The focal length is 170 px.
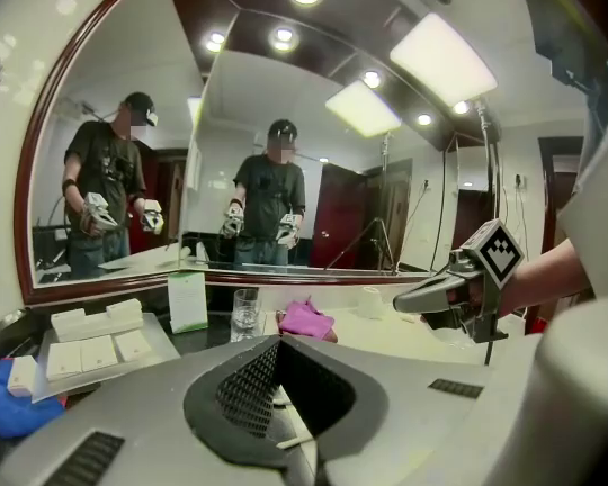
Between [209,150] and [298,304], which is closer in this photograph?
[298,304]

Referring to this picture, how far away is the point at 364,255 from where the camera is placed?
2366mm

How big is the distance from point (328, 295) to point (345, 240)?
5.488ft

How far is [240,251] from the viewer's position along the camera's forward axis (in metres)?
1.084

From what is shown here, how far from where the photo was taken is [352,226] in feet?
7.308

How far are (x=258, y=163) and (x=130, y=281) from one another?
0.973m

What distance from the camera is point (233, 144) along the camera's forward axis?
1.630 metres

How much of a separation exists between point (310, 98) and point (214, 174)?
1191mm

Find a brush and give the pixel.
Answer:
[293,442]

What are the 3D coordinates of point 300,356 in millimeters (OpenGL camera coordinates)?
(-1, -57, -75)

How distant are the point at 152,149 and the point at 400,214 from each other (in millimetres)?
3131

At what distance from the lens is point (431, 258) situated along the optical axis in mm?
1353

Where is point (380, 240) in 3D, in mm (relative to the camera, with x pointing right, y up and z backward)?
(482, 20, -1054)

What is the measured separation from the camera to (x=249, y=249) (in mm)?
1094

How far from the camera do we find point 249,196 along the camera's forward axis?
3.420 ft

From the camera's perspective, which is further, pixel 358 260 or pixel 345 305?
pixel 358 260

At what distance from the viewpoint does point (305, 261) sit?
2.015m

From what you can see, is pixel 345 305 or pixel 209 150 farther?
pixel 209 150
